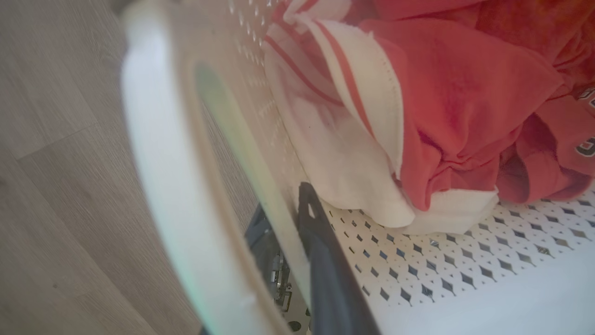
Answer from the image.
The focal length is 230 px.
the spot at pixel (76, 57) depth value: 0.361 meters
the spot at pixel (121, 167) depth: 0.421 meters
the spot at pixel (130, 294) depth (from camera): 0.508 meters
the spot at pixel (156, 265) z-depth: 0.489 meters
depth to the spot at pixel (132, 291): 0.506 meters
